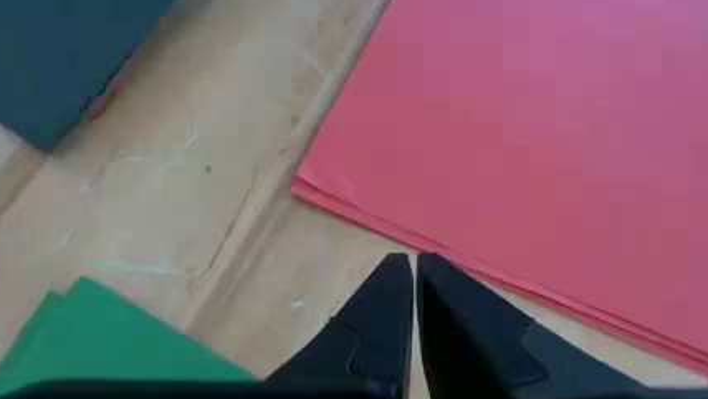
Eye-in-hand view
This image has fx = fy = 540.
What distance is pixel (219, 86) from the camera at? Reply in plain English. Somewhere near 23.7 centimeters.
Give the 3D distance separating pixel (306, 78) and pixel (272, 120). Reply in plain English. It comes to 2.5 centimeters.
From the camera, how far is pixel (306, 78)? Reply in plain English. 23.7 centimeters or so.
